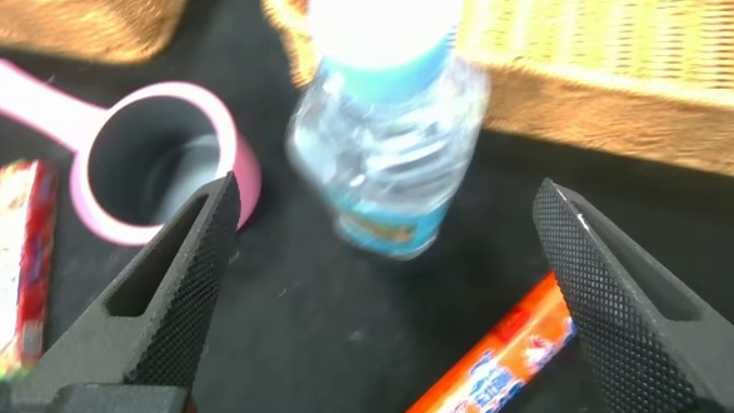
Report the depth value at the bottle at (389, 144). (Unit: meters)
About 0.115m.

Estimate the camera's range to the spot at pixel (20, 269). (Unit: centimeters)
About 23.9cm.

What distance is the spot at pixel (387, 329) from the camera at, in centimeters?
About 23.1cm.

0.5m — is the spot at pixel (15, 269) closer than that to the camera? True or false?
True.

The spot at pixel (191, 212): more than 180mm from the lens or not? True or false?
False.

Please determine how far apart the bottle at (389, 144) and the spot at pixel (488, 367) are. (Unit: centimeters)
About 13.7cm.

